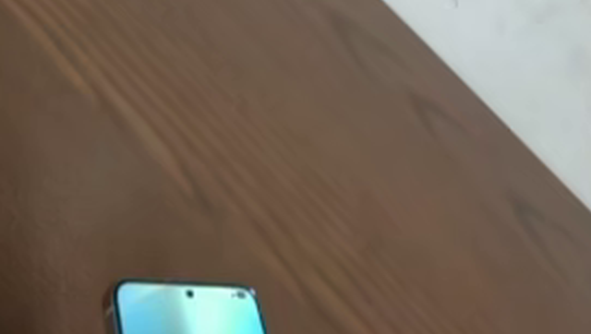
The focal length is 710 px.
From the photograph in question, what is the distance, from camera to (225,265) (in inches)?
12.35

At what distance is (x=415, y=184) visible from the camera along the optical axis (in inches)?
18.59

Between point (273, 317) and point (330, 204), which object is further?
point (330, 204)

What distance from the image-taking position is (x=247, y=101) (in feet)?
1.294

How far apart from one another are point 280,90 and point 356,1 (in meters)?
0.185

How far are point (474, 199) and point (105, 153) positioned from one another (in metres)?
0.302

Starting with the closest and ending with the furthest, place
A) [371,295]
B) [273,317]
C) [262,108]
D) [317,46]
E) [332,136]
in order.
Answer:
[273,317]
[371,295]
[262,108]
[332,136]
[317,46]

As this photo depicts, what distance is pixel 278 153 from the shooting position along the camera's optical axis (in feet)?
1.266

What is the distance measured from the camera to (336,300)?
352 millimetres

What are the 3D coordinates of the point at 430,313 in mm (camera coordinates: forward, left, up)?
(401, -73, -80)

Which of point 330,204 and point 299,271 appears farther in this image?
point 330,204

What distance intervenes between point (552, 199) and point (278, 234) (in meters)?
0.349

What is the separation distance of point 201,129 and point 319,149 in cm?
8.9

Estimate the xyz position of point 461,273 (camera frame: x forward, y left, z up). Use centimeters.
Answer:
(44.6, -10.0, -6.5)

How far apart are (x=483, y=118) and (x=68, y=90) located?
405 millimetres

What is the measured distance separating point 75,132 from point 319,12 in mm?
270

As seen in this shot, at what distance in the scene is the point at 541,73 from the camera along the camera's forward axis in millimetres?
618

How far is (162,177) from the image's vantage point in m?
0.316

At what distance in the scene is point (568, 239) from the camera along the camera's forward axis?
592 millimetres

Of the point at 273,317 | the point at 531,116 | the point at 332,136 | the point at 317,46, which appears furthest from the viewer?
the point at 531,116

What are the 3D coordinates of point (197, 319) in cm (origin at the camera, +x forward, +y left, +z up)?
(27.4, 3.8, -5.9)

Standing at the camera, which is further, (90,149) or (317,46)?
(317,46)

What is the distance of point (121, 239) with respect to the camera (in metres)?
0.281
